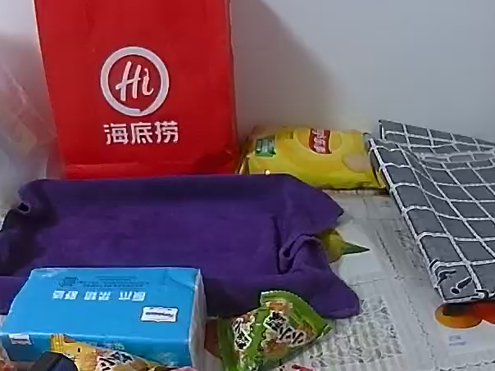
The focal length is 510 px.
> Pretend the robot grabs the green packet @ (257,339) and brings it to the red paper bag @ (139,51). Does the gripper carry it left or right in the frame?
Left.
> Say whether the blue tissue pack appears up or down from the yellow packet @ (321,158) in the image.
Down.
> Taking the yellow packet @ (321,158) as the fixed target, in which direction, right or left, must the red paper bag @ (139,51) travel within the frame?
Right.
